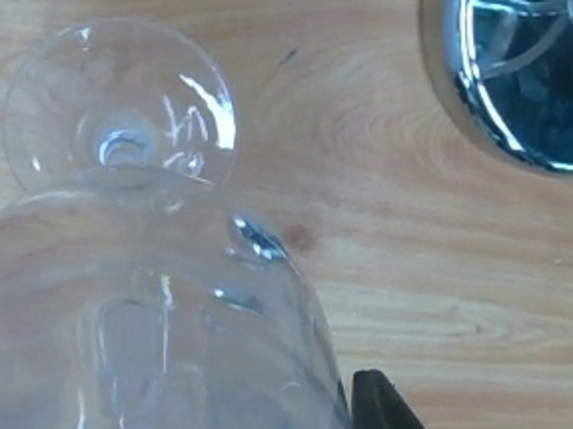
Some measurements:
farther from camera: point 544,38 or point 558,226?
point 558,226
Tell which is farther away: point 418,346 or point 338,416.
point 418,346
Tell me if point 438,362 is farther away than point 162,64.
yep
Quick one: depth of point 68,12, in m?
0.316 metres
